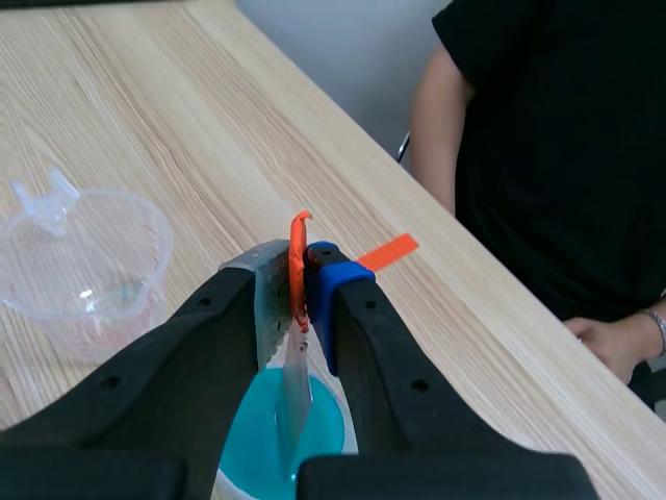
Prompt: Compare the depth of the spot at pixel [61, 388] and the spot at pixel [348, 151]. Which is farther?
Response: The spot at pixel [348, 151]

Prompt: the spot at pixel [95, 167] vs the spot at pixel [159, 63], which is further away
Response: The spot at pixel [159, 63]

Prompt: If I'm looking through this camera, how far away is the spot at pixel [490, 139]?
Response: 58.1 cm

Prompt: How far from the camera would you say the spot at pixel [120, 334] is?
Response: 29.0 cm

